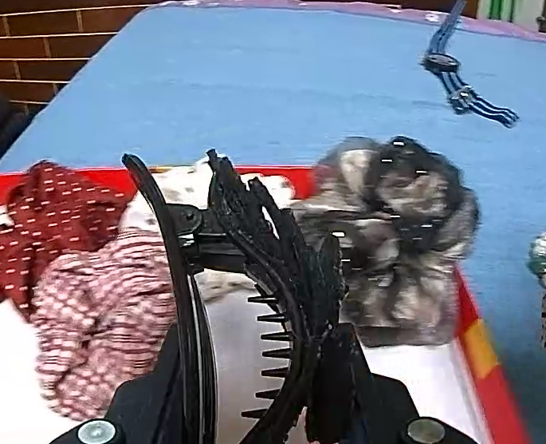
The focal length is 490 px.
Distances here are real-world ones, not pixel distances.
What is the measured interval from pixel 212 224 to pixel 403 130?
0.313 meters

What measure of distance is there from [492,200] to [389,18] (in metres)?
0.415

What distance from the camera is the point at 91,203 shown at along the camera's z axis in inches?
9.76

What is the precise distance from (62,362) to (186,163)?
0.661 ft

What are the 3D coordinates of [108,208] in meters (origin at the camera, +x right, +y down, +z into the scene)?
(-0.087, -0.007, 0.250)

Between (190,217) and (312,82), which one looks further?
(312,82)

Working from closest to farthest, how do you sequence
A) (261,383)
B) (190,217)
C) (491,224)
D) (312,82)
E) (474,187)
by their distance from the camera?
(190,217)
(261,383)
(491,224)
(474,187)
(312,82)

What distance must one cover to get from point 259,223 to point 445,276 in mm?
135

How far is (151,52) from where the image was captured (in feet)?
1.710

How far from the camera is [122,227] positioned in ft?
0.789

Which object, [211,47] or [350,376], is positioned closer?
[350,376]

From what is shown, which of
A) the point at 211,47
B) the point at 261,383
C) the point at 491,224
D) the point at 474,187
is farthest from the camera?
the point at 211,47

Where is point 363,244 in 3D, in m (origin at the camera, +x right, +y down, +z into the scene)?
(0.039, 0.010, 0.206)

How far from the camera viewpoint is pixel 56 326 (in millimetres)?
184

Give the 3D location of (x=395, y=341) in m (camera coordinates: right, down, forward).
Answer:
(0.056, 0.055, 0.215)

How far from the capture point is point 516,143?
387 millimetres

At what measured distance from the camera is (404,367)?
21.2cm

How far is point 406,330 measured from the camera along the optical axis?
21.1cm

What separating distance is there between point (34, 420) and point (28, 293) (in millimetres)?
61

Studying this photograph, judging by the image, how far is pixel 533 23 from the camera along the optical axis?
3.055 feet

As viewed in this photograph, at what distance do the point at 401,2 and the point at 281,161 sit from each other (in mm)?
611

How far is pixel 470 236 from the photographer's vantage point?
22.0 cm

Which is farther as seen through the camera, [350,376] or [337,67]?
[337,67]
